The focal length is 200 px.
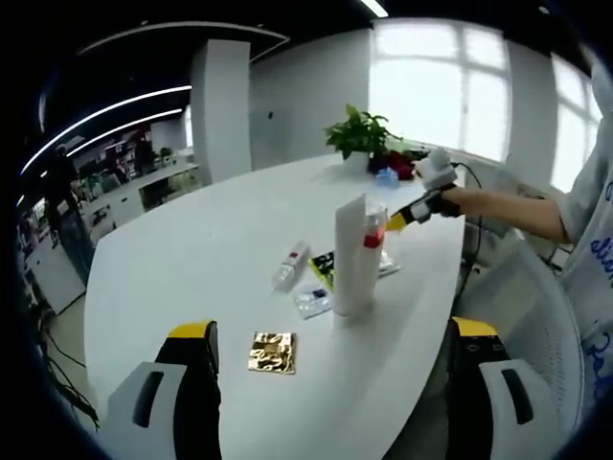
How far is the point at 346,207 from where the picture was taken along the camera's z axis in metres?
0.186

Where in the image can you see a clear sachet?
[313, 301]

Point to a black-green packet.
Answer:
(327, 269)

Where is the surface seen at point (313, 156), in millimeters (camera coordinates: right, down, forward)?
(-165, -1090, 2637)

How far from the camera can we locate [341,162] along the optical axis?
136.6 cm

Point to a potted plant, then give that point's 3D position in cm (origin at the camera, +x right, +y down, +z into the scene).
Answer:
[360, 135], at (17.4, -50.1, 91.6)

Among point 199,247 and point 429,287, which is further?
point 199,247

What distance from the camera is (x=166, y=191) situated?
2291 mm

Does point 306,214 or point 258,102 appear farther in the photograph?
point 258,102

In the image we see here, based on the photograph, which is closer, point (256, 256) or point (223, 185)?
point (256, 256)

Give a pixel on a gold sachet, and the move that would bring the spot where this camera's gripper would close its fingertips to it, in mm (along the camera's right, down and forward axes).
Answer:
(272,352), offset (-71, 108, 115)

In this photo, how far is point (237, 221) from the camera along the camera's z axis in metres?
0.576

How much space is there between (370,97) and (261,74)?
188.3cm

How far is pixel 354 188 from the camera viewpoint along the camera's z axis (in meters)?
0.836

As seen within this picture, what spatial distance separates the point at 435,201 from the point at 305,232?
32.1 centimetres

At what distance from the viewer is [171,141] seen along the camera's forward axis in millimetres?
3454

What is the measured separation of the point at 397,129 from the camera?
1.937 m

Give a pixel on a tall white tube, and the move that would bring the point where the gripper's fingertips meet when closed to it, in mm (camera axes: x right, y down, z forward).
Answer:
(351, 257), offset (31, -28, 91)

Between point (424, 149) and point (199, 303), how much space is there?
1786 millimetres

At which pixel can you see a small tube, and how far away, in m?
(291, 265), 0.362 m

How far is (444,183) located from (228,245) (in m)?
0.502

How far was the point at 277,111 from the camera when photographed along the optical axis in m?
2.549

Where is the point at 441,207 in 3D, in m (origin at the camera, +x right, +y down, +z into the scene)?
(0.219, -0.054, 0.339)
